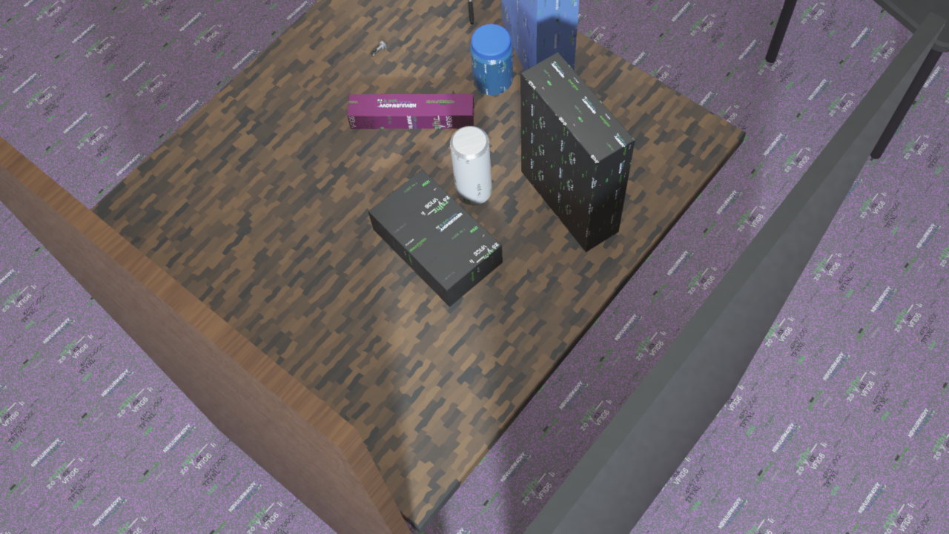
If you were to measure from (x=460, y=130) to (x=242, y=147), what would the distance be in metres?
0.371

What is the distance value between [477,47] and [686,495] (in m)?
1.189

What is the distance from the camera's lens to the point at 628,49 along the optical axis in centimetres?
272.2

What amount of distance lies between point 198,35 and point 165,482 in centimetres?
126.2

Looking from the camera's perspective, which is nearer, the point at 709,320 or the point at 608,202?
the point at 709,320

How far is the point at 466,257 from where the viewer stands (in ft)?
4.478

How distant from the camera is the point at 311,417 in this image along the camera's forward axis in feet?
2.678

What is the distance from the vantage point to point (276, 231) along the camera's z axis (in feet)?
4.789

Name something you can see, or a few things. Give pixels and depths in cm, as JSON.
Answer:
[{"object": "can", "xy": [471, 165], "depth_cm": 135.9}, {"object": "jar", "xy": [491, 59], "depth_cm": 146.5}]

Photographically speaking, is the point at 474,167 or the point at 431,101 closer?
the point at 474,167

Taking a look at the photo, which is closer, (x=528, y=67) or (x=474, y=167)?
(x=474, y=167)

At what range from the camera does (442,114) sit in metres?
1.492

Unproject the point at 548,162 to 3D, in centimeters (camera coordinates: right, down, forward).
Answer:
(10.0, -14.2, 135.6)

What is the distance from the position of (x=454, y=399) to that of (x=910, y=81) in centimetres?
68.8

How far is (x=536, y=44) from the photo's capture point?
142.5 centimetres

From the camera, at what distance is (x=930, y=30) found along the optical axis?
1112mm

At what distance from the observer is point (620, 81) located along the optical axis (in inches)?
60.88

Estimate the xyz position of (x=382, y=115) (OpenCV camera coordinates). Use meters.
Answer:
(-0.138, -0.226, 1.497)
